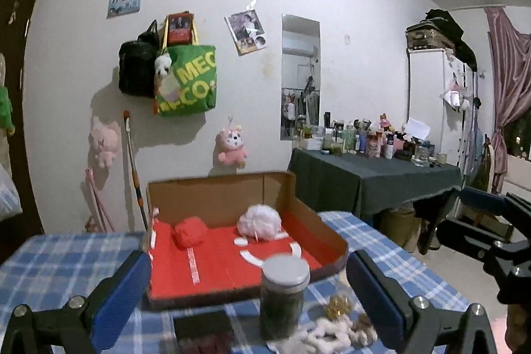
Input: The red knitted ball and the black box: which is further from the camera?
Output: The red knitted ball
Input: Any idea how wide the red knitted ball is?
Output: 78 millimeters
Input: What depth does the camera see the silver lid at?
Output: 261 millimeters
